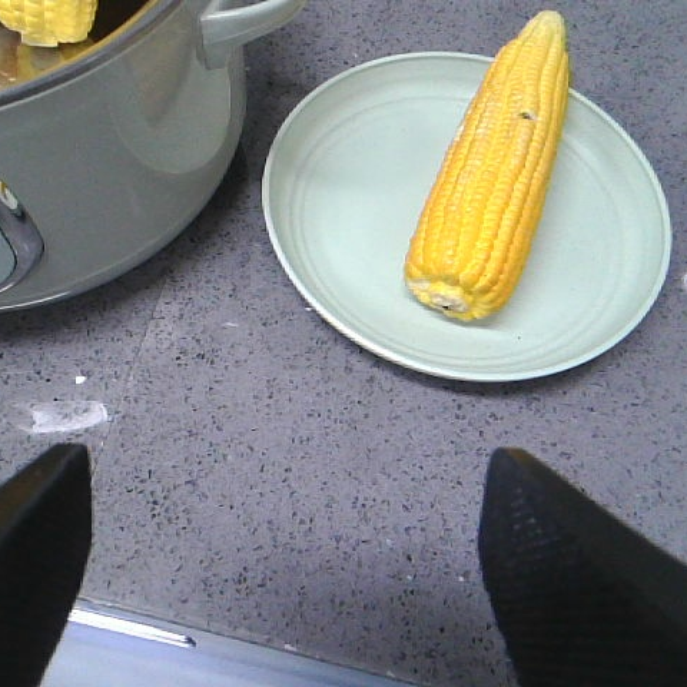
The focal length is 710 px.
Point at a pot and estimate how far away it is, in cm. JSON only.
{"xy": [12, 175], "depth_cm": 24.3}
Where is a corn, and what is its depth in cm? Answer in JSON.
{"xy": [473, 236], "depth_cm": 30.8}
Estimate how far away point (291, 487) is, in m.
0.302
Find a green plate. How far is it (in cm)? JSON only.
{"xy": [355, 156], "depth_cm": 37.7}
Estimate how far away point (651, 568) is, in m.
0.082
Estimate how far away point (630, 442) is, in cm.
31.8
